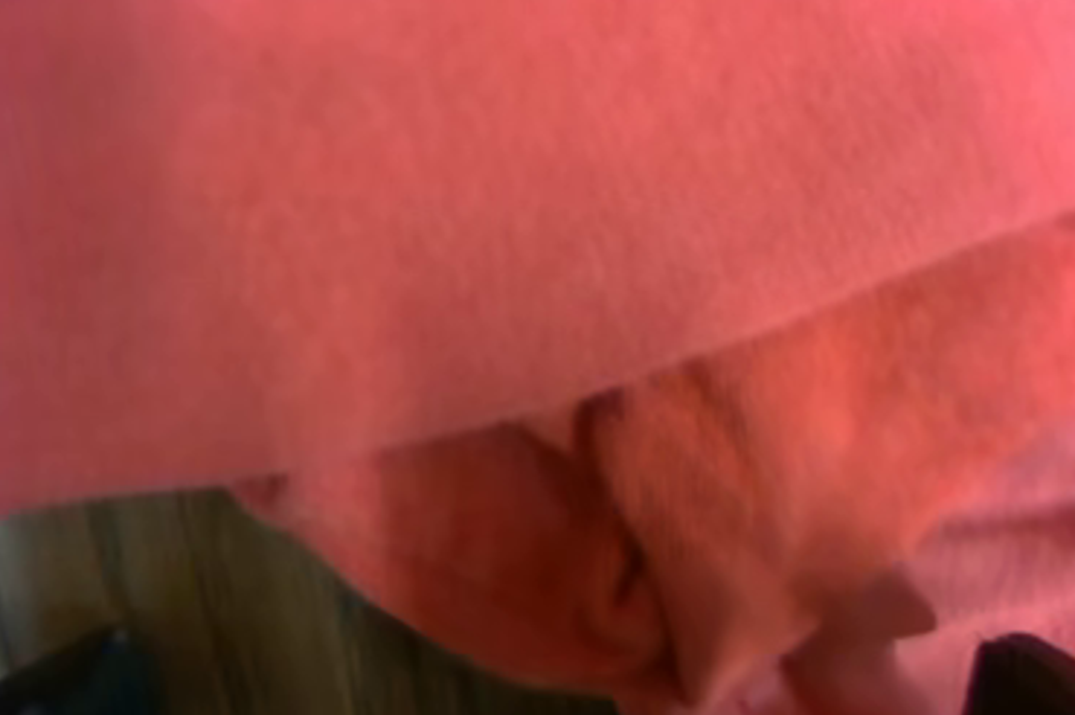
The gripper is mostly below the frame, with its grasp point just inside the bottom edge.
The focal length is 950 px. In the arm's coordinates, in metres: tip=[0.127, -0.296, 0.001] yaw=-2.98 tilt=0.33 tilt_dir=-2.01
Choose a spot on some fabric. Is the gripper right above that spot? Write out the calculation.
Fabric: at (771, 225)
Where the gripper would land: (546, 655)
Offset right in the image ≈ 0.022 m
Offset up in the image ≈ 0.046 m
Image right, in the arm's axes = (cos(yaw), sin(yaw)) = (cos(-2.98), sin(-2.98)) = (-0.987, -0.161)
Image up, in the arm's axes = (-sin(yaw), cos(yaw)) = (0.161, -0.987)
Move = offset right × image right + offset up × image up = 0.022 × (-0.987, -0.161) + 0.046 × (0.161, -0.987) = (-0.014, -0.049) m
Goal = tip + move = (0.127, -0.296) + (-0.014, -0.049) = (0.113, -0.345) m
Length of the move = √((-0.014)² + (-0.049)²) = 0.051 m
Lined up (within 0.02 m)? 0.051 ≥ 0.02, so no
